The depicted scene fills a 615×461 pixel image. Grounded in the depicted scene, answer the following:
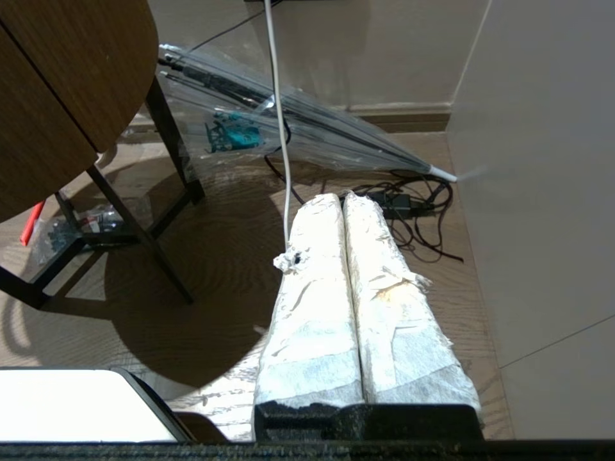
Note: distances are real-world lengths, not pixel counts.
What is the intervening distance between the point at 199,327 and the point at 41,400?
307mm

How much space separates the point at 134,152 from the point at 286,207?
1.257ft

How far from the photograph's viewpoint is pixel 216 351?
2.288 feet

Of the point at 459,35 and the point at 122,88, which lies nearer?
the point at 122,88

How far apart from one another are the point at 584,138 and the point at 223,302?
58.3 centimetres

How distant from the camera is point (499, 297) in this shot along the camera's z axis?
654mm

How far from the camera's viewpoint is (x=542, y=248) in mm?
524

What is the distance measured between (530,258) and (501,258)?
0.296 feet

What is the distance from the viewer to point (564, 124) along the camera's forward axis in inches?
18.50

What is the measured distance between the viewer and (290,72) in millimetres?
769

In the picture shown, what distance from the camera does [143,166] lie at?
0.897 metres

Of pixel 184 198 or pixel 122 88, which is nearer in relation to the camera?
pixel 122 88

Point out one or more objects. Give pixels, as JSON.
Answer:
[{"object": "clear folded umbrella", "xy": [304, 129]}]

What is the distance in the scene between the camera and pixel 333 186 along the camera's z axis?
862 millimetres

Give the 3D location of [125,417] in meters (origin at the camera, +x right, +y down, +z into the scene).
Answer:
(-0.186, 0.191, 0.417)

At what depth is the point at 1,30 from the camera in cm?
24.3

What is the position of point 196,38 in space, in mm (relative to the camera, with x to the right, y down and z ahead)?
(-189, -327, 702)

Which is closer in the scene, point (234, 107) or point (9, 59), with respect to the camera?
point (9, 59)
